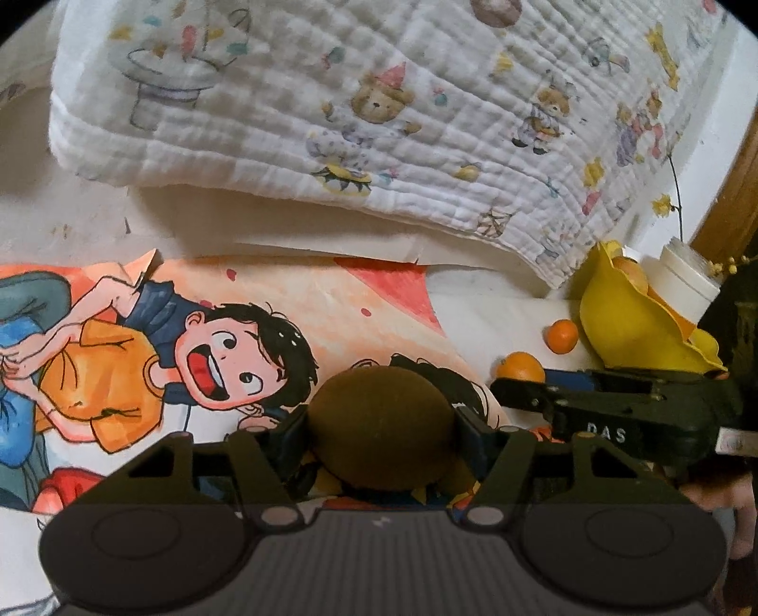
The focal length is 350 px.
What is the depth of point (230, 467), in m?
0.083
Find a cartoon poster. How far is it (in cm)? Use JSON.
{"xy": [117, 358], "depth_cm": 14.3}
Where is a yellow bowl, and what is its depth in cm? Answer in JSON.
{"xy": [630, 330], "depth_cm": 28.7}
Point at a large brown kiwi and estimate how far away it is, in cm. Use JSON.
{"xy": [380, 424], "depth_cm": 13.2}
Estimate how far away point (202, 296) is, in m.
0.195
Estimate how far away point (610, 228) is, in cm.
30.1
